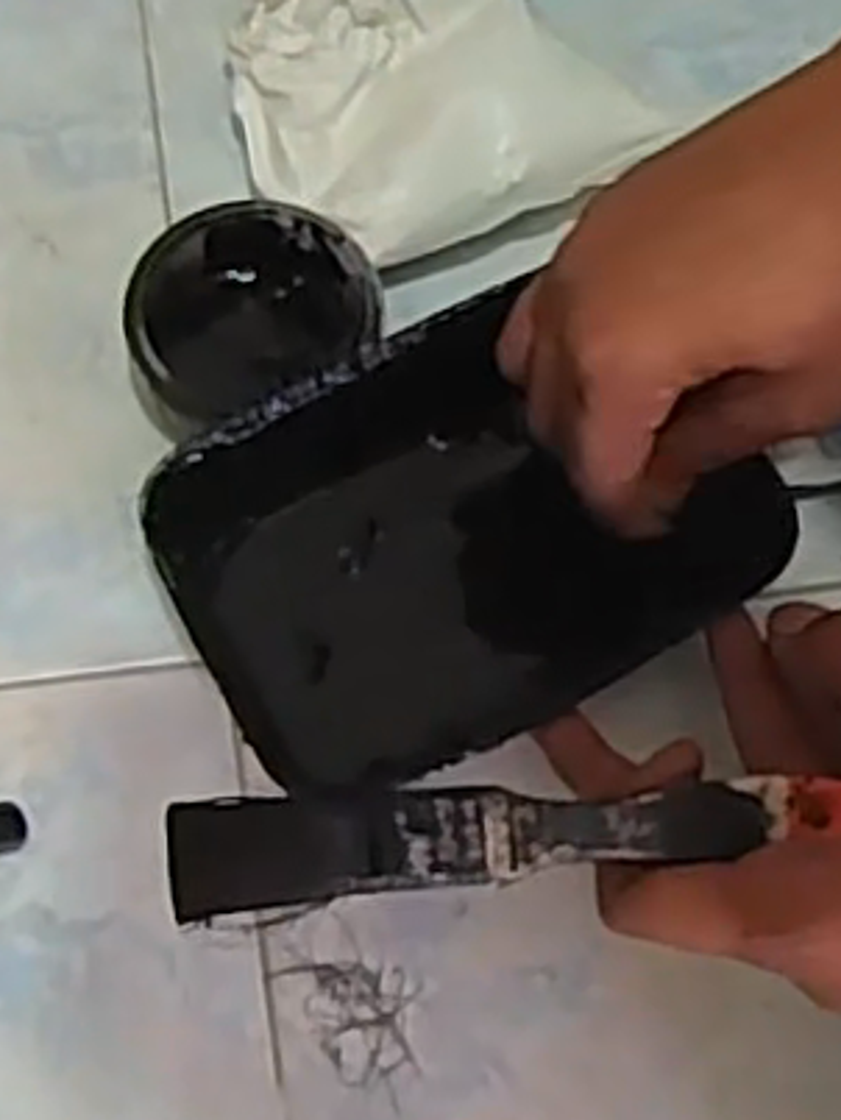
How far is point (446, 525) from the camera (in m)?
0.475
